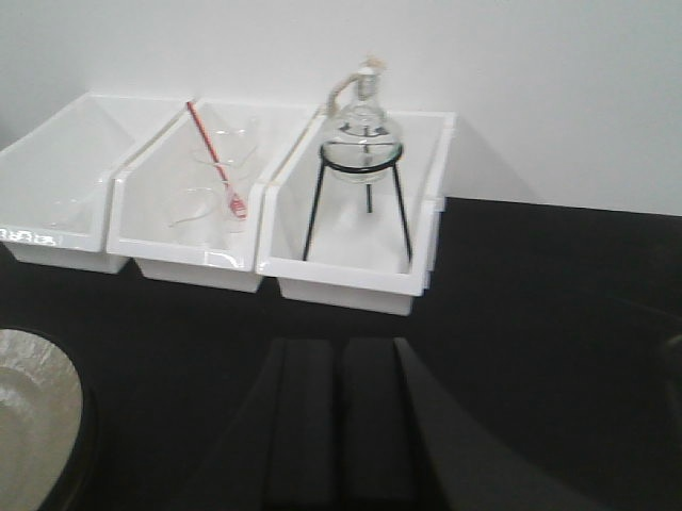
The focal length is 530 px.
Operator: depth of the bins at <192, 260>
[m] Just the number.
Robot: 0.502
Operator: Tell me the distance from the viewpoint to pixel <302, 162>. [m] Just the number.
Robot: 0.531
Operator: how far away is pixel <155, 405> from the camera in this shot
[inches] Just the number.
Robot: 17.6
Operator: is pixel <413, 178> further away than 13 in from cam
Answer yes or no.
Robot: Yes
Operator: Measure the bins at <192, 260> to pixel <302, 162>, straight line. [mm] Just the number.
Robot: 144
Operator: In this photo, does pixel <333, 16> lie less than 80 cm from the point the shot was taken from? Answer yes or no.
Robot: Yes
